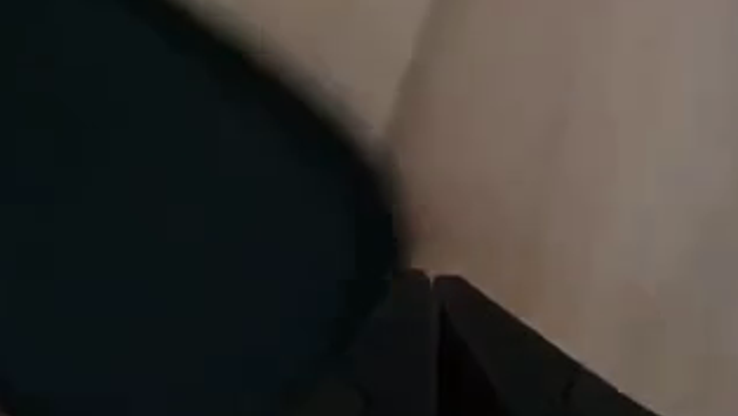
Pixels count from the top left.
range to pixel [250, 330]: 13.3 centimetres
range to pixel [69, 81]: 14.0 centimetres
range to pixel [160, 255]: 13.4 centimetres
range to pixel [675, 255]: 14.5 centimetres
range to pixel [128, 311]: 13.4 centimetres
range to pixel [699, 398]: 14.3 centimetres
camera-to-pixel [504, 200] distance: 14.8 centimetres
